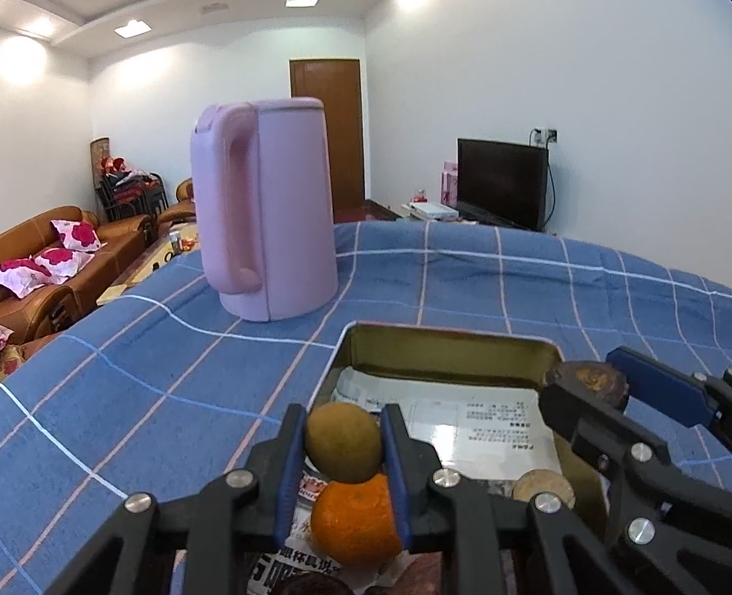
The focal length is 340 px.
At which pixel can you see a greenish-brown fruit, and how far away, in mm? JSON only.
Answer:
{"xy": [342, 440], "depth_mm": 96}

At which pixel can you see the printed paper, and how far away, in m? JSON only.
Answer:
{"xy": [486, 438], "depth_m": 0.190}

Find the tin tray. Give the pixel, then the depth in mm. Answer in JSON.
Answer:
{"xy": [442, 346], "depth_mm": 229}

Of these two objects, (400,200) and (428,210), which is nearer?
(428,210)

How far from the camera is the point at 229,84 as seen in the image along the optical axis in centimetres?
321.9

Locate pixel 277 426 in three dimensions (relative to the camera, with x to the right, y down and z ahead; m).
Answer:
(-0.056, 0.082, 0.200)

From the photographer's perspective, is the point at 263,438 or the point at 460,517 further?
the point at 263,438

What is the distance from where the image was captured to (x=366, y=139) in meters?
4.031

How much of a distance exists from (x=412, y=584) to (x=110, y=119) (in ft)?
15.618

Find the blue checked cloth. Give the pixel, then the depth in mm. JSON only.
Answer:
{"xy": [143, 371], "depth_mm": 235}

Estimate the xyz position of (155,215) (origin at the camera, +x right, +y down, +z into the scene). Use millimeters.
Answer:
(-2297, -958, 3139)

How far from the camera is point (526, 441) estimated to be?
0.184 m

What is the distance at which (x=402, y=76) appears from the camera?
2.790 metres

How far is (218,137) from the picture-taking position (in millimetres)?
205

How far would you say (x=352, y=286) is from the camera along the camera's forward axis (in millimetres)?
393

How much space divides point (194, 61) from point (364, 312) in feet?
14.392

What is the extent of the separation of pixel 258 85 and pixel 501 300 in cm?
418.1

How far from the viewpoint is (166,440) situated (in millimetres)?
181

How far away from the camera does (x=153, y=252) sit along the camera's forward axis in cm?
174.2

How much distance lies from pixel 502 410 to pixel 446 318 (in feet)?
0.423

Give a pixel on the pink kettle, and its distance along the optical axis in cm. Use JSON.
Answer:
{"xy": [270, 211], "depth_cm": 28.4}

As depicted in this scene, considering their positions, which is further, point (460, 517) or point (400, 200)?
point (400, 200)
